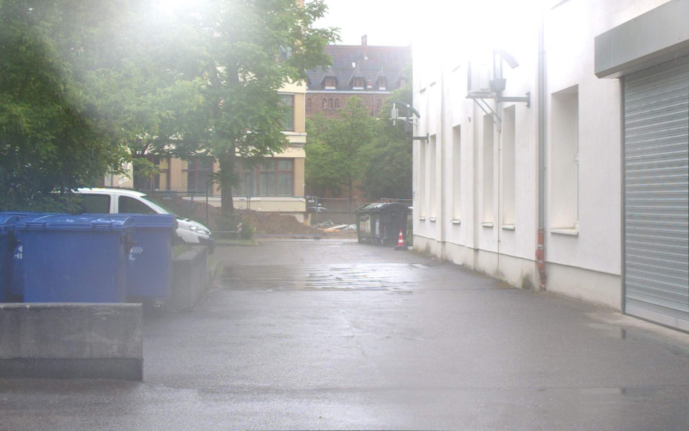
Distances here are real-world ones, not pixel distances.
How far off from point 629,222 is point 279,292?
285 inches

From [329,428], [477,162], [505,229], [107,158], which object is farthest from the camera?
[477,162]

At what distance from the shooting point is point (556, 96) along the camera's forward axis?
68.6 ft

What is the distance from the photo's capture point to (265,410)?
864cm

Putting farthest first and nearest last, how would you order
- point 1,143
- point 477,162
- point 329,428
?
point 477,162 > point 1,143 > point 329,428

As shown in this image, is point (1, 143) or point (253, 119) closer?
point (1, 143)

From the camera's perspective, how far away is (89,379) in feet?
30.2

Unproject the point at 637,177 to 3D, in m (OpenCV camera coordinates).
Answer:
(3.95, -0.45, 16.47)

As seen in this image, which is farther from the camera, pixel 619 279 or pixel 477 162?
pixel 477 162

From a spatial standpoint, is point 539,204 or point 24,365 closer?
point 24,365

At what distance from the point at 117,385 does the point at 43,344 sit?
638 mm

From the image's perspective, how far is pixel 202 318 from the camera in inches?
624

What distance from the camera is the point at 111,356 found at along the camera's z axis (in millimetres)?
9245

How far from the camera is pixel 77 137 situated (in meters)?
21.3

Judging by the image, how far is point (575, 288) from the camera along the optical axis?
19878 millimetres

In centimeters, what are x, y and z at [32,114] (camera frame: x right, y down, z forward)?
(-448, -138, 1777)

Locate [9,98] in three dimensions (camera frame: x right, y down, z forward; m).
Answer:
(-4.97, -1.67, 18.35)

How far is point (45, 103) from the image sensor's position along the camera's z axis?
19.3m

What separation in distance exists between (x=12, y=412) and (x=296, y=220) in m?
59.4

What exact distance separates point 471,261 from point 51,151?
12.8 meters

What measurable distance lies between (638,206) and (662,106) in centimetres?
162

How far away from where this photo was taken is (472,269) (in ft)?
88.8

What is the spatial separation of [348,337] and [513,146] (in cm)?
1045
